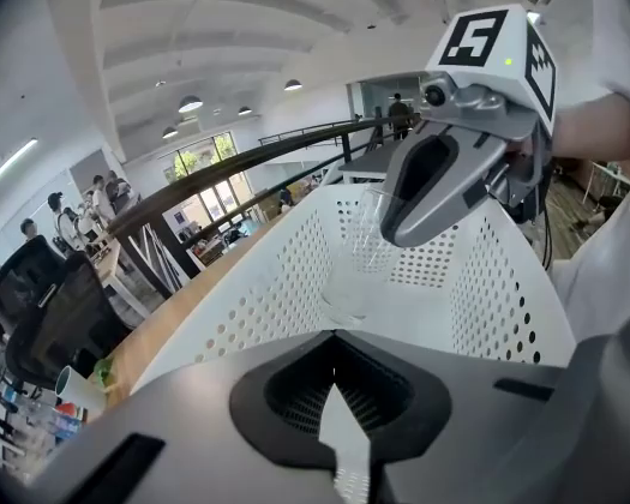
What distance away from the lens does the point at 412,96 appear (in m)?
3.816

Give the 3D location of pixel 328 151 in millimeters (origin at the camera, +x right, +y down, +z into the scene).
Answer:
(354, -2957, 4903)

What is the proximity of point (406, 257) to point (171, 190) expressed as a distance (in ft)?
2.620

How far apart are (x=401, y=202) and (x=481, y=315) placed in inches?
6.92

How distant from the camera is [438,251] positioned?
271mm

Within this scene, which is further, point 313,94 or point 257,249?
point 313,94

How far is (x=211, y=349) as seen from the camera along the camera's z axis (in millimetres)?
145

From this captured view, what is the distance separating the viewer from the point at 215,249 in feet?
20.119

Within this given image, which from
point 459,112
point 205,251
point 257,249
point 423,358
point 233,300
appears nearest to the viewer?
point 423,358

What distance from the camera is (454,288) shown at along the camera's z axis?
266mm

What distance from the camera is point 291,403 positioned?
0.065 m

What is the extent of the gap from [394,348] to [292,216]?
0.188 m

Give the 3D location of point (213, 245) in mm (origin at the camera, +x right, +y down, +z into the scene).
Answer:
(-3711, -216, 6224)

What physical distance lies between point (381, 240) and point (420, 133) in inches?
4.12

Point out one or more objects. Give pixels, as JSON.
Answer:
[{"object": "clear cup", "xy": [358, 258]}]

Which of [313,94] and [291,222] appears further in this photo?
[313,94]

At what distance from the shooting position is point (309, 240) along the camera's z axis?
262mm

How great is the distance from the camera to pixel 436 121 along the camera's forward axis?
11.2cm
